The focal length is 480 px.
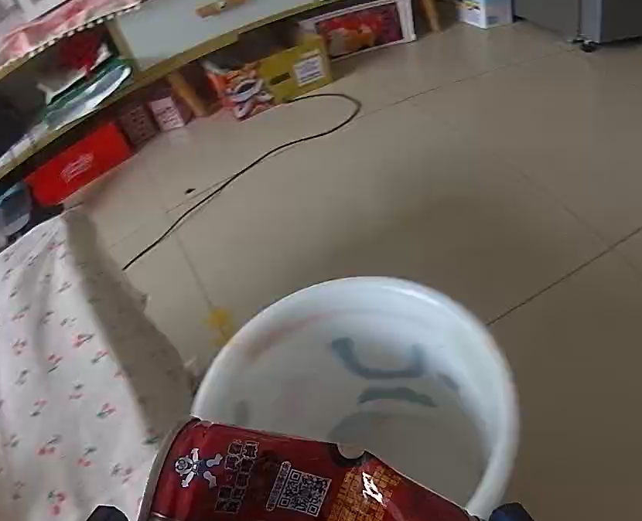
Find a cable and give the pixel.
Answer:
(234, 176)

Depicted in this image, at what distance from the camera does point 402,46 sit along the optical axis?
51.49 inches

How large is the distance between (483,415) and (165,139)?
1.140 metres

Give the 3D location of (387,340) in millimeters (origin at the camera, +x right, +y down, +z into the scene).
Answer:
(48, 56, 334)

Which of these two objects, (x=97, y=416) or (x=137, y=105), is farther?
(x=137, y=105)

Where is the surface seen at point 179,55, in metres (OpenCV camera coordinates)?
(-0.328, -0.517, 1.053)

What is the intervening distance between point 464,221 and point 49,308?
624 millimetres

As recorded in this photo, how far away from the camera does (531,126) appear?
92.9cm

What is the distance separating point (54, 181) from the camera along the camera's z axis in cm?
109.7

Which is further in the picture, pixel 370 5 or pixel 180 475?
pixel 370 5

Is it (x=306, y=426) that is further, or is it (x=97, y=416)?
(x=306, y=426)

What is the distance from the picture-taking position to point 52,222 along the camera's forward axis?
458 millimetres

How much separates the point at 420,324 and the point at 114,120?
3.651 feet

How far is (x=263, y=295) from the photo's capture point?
74.1cm

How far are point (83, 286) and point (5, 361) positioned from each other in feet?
0.301

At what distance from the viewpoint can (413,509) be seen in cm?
9.5

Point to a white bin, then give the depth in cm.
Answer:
(493, 378), 23.9 cm

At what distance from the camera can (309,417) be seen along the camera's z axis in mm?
372

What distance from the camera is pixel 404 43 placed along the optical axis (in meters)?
1.323
